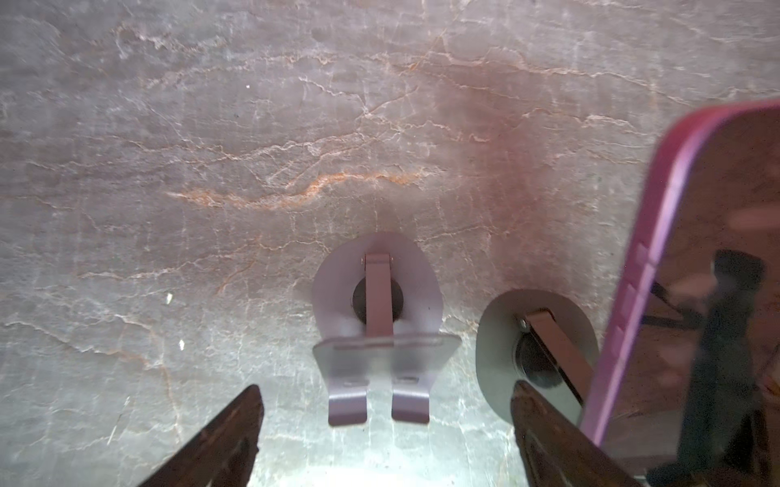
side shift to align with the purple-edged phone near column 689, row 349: right by 10 centimetres
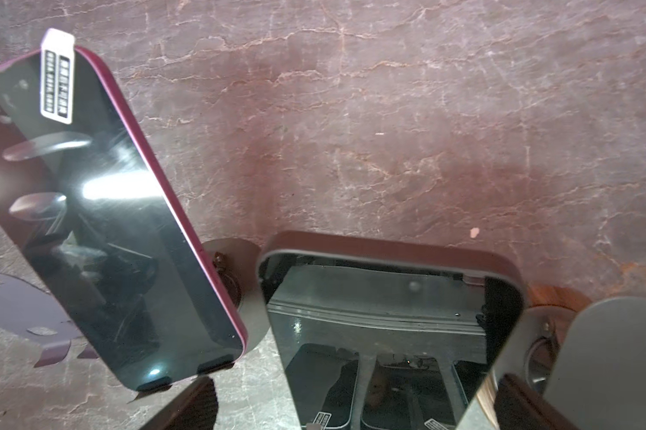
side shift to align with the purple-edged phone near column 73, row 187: left by 11 centimetres
